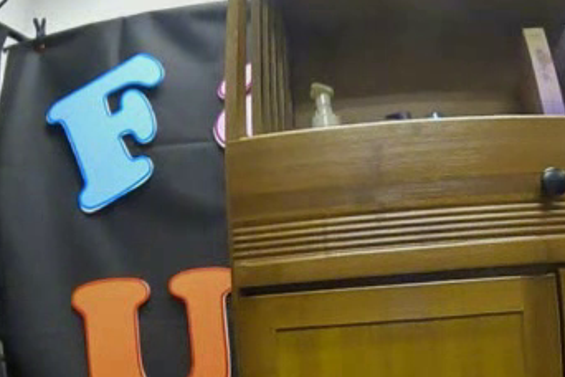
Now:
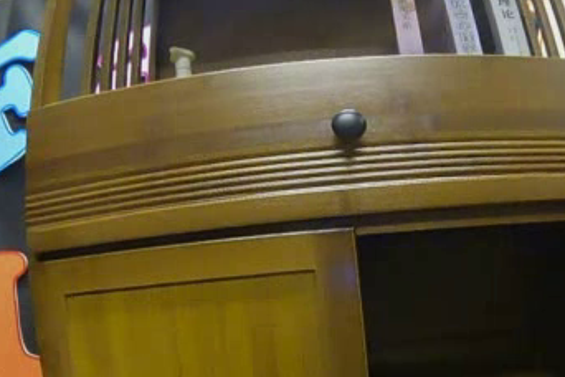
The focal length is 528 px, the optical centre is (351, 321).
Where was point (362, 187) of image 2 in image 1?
[561, 238]
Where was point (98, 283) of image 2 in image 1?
[313, 319]
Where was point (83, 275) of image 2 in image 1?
[297, 310]
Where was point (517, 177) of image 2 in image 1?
out of view
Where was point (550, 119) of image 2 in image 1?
out of view
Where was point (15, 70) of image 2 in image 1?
[132, 95]
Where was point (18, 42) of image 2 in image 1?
[134, 66]
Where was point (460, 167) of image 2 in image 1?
out of view
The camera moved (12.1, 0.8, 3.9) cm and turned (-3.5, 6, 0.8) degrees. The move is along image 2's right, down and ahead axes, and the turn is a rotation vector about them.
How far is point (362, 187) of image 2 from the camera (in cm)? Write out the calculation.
Match in image 1: (561, 238)
Lens distortion: too large to triangulate
Estimated depth ≈ 38.3 cm
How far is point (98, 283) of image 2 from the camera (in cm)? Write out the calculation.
Match in image 1: (313, 319)
Lens distortion: too large to triangulate
Estimated depth ≈ 37.8 cm
